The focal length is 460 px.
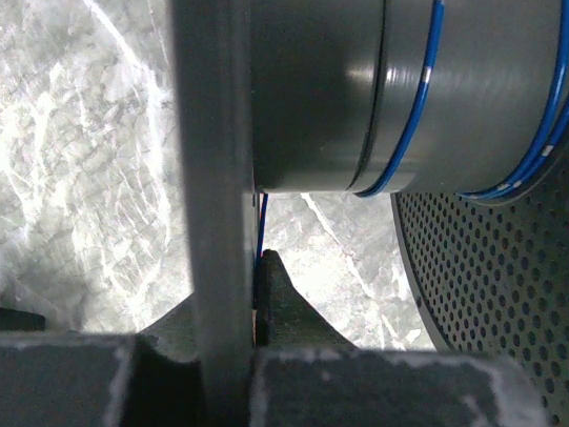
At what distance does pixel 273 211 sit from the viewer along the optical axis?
0.765 ft

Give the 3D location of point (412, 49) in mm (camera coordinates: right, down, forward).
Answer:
(28, -36, 100)

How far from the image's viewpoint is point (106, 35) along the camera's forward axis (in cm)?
20.2

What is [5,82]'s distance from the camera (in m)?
0.205

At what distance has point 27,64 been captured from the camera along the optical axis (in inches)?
8.02

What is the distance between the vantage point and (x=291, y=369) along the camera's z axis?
0.108 feet

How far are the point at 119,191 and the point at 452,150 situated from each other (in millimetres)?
167

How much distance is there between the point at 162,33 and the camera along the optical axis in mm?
205

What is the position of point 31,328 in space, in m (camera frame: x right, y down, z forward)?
(-0.131, 0.059, 0.231)

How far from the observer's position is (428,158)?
11.3 centimetres

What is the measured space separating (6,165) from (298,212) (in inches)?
5.71

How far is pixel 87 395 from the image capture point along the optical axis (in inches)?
1.24

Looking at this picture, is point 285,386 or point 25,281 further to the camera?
point 25,281

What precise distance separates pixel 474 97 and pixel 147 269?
7.27 inches

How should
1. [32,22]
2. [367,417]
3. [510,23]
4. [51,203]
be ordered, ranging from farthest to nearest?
1. [51,203]
2. [32,22]
3. [510,23]
4. [367,417]

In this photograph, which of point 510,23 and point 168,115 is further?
point 168,115

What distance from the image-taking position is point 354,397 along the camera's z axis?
1.26 inches

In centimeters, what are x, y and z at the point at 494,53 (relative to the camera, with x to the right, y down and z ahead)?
(4.7, -3.6, 10.1)

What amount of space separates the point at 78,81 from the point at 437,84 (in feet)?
0.558

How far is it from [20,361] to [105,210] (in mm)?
206

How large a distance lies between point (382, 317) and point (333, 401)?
23.4cm

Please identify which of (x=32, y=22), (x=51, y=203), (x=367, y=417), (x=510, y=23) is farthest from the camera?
(x=51, y=203)

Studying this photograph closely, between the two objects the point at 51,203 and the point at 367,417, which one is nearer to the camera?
the point at 367,417
